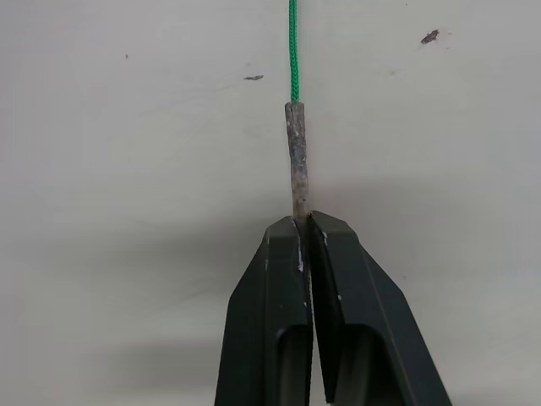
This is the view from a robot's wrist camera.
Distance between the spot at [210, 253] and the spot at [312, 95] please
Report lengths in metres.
About 0.059 m
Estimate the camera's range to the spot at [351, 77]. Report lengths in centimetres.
About 10.7 cm
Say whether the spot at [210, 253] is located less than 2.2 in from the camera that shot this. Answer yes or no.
No
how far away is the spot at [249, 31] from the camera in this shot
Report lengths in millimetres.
About 109 mm
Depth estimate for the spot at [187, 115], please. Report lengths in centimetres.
About 10.8 cm
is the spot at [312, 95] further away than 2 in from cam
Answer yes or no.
Yes
